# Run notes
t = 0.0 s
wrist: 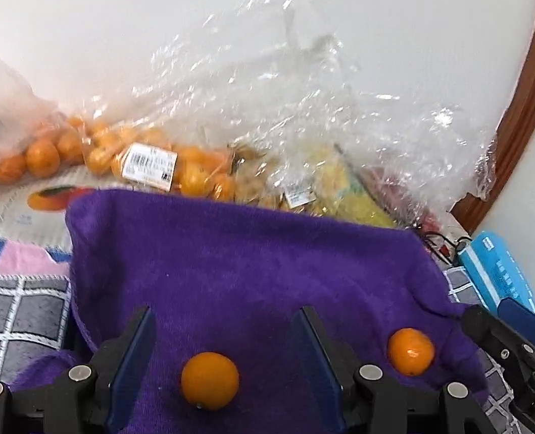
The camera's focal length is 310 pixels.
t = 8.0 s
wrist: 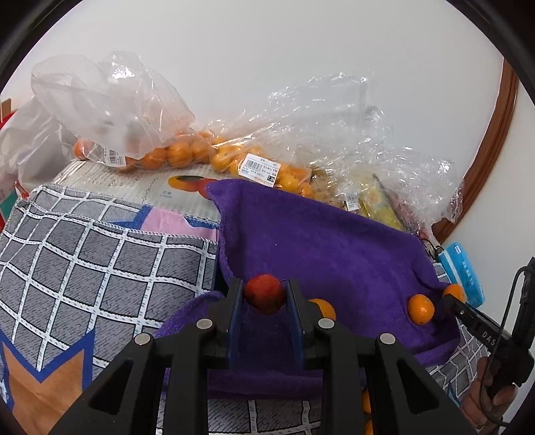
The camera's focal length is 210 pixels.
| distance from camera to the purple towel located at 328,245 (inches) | 10.0 |
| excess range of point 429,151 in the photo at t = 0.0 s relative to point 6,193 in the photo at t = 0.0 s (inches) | 3.3 |
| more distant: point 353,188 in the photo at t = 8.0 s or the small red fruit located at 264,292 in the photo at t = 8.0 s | point 353,188 in the photo at t = 8.0 s |
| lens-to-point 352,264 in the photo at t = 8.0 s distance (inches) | 9.5 |
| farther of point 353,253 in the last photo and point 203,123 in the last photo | point 203,123 in the last photo |
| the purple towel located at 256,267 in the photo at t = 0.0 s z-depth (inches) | 10.5 |
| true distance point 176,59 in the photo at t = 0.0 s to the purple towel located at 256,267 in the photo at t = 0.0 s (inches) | 8.4 |
